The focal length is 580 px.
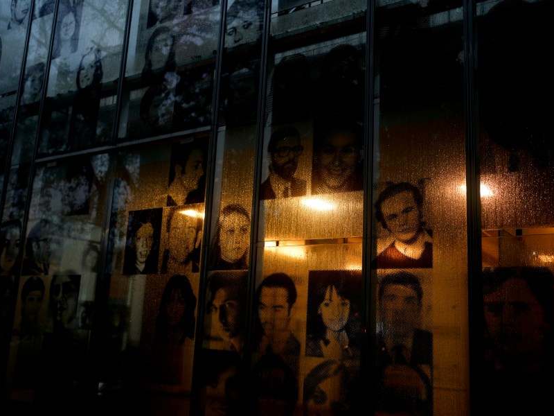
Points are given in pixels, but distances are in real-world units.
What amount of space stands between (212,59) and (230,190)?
1840 millimetres

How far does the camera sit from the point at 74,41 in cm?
890

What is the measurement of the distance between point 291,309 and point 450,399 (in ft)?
5.90

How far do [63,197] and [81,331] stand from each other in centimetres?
196

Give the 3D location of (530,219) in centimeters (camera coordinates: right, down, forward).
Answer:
(225, 10, 507)

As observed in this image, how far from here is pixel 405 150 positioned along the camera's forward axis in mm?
5872

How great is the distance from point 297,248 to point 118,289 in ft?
8.51

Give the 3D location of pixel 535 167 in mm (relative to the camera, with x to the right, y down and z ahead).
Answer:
(2334, -366, 5158)

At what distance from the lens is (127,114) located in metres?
7.95

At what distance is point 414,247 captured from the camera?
18.1 ft

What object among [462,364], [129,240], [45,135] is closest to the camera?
[462,364]

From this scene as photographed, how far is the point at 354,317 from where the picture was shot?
18.8 feet

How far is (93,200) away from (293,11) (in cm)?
364

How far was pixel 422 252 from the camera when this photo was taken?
547 cm

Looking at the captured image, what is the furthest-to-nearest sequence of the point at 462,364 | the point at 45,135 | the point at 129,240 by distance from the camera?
1. the point at 45,135
2. the point at 129,240
3. the point at 462,364

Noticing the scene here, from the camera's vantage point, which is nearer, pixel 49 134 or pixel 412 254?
pixel 412 254

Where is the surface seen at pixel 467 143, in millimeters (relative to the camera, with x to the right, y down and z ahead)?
(1833, -618, 5521)

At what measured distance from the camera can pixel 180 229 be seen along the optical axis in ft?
23.0

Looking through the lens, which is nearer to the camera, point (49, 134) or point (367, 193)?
point (367, 193)

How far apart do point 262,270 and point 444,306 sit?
2.03m

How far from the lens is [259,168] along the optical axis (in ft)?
21.9

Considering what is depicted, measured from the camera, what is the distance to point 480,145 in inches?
215

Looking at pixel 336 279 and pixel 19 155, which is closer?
pixel 336 279
